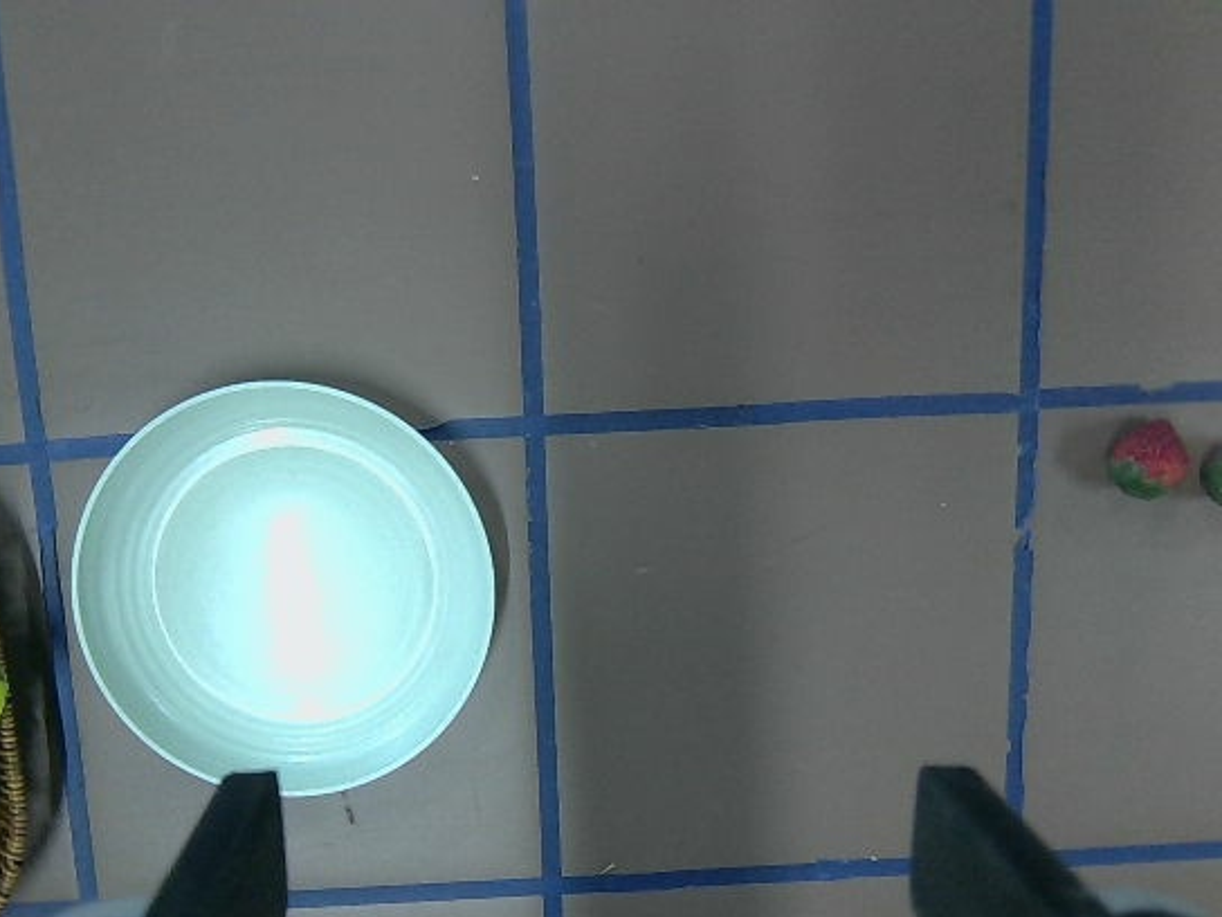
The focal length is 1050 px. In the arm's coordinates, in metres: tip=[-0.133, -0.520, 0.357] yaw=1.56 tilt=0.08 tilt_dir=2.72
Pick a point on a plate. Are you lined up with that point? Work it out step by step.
Plate: at (286, 563)
Where the gripper would land: (539, 517)
Error right in the picture ≈ -0.123 m
Error up in the picture ≈ -0.019 m
Picture right, in the arm's axes = (cos(yaw), sin(yaw)) = (cos(1.56), sin(1.56)) = (0.011, 1.000)
Picture up, in the arm's axes = (-sin(yaw), cos(yaw)) = (-1.000, 0.011)
Move = error right × picture right + error up × picture up = -0.123 × (0.011, 1.000) + (-0.019) × (-1.000, 0.011) = (0.018, -0.123) m
New position = tip + move = (-0.133, -0.520) + (0.018, -0.123) = (-0.115, -0.643) m
Distance to move = √(0.018² + (-0.123)²) = 0.124 m
Lined up (within 0.02 m)? 0.124 ≥ 0.02, so no
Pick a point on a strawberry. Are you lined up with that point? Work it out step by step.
Strawberry: at (1148, 461)
Where the gripper would land: (539, 517)
Error right in the picture ≈ 0.281 m
Error up in the picture ≈ 0.024 m
Picture right, in the arm's axes = (cos(yaw), sin(yaw)) = (cos(1.56), sin(1.56)) = (0.011, 1.000)
Picture up, in the arm's axes = (-sin(yaw), cos(yaw)) = (-1.000, 0.011)
Move = error right × picture right + error up × picture up = 0.281 × (0.011, 1.000) + 0.024 × (-1.000, 0.011) = (-0.021, 0.281) m
New position = tip + move = (-0.133, -0.520) + (-0.021, 0.281) = (-0.154, -0.239) m
Distance to move = √((-0.021)² + 0.281²) = 0.282 m
Lined up (within 0.02 m)? 0.282 ≥ 0.02, so no
